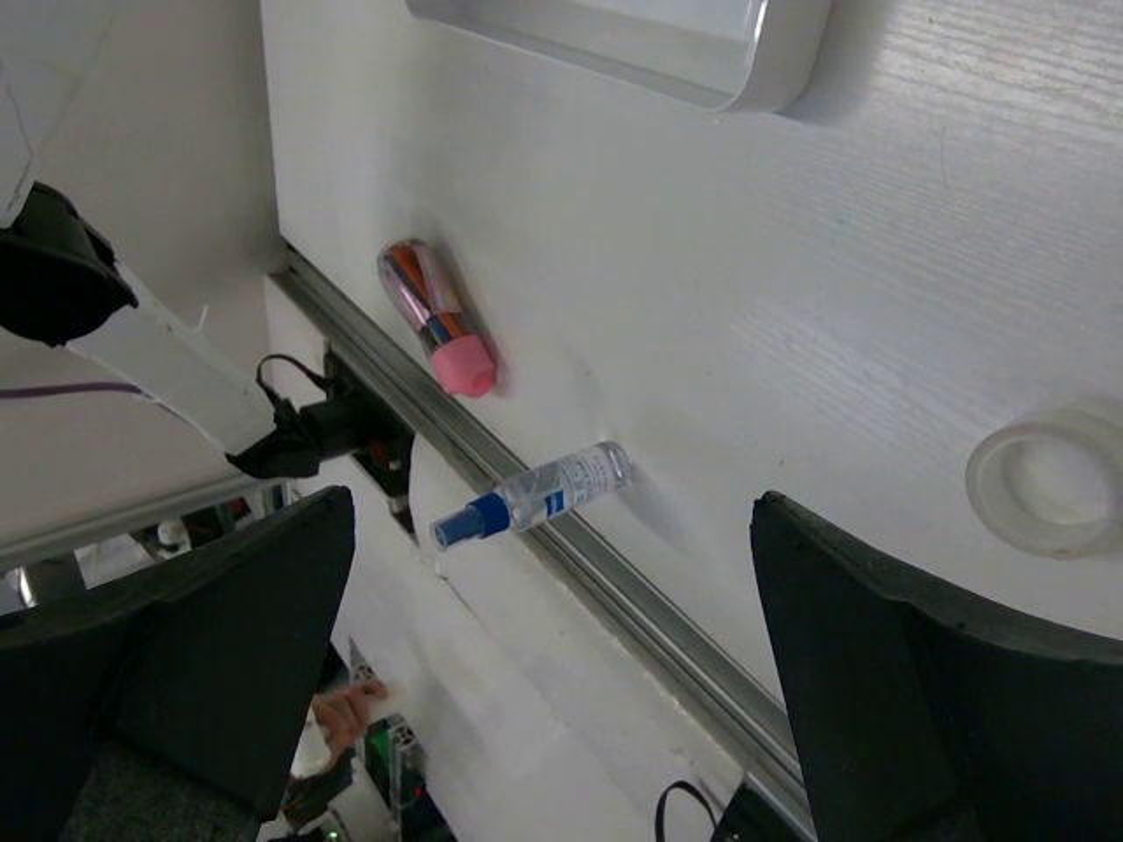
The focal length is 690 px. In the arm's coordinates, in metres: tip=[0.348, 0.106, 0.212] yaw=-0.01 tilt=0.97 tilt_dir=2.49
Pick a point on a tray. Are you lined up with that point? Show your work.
Tray: at (711, 53)
Spot straight below the gripper: (945, 350)
Gap right in the image ≈ -0.121 m
Gap up in the image ≈ 0.116 m
Image right, in the arm's axes = (cos(yaw), sin(yaw)) = (cos(-0.01), sin(-0.01)) = (1.000, -0.010)
Image up, in the arm's axes = (-sin(yaw), cos(yaw)) = (0.010, 1.000)
Move = gap right * image right + gap up * image up = -0.121 * (1.000, -0.010) + 0.116 * (0.010, 1.000) = (-0.120, 0.117) m
Goal = tip + move = (0.348, 0.106) + (-0.120, 0.117) = (0.228, 0.223) m
Distance to move = sqrt((-0.120)^2 + 0.117^2) = 0.168 m
Lined up (within 0.02 m)? 0.168 >= 0.02, so no
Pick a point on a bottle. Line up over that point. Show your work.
Bottle: at (536, 495)
Spot straight below the gripper: (945, 350)
Gap right in the image ≈ -0.182 m
Gap up in the image ≈ -0.111 m
Image right, in the arm's axes = (cos(yaw), sin(yaw)) = (cos(-0.01), sin(-0.01)) = (1.000, -0.010)
Image up, in the arm's axes = (-sin(yaw), cos(yaw)) = (0.010, 1.000)
Move = gap right * image right + gap up * image up = -0.182 * (1.000, -0.010) + (-0.111) * (0.010, 1.000) = (-0.183, -0.109) m
Goal = tip + move = (0.348, 0.106) + (-0.183, -0.109) = (0.165, -0.003) m
Distance to move = sqrt((-0.183)^2 + (-0.109)^2) = 0.213 m
Lined up to begin with (within 0.02 m)? 0.213 >= 0.02, so no
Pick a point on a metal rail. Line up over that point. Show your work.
Metal rail: at (739, 711)
Spot straight below the gripper: (945, 350)
Gap right in the image ≈ -0.084 m
Gap up in the image ≈ -0.247 m
Image right, in the arm's axes = (cos(yaw), sin(yaw)) = (cos(-0.01), sin(-0.01)) = (1.000, -0.010)
Image up, in the arm's axes = (-sin(yaw), cos(yaw)) = (0.010, 1.000)
Move = gap right * image right + gap up * image up = -0.084 * (1.000, -0.010) + (-0.247) * (0.010, 1.000) = (-0.086, -0.246) m
Goal = tip + move = (0.348, 0.106) + (-0.086, -0.246) = (0.262, -0.140) m
Distance to move = sqrt((-0.086)^2 + (-0.246)^2) = 0.261 m
Lined up to begin with (within 0.02 m)? 0.261 >= 0.02, so no
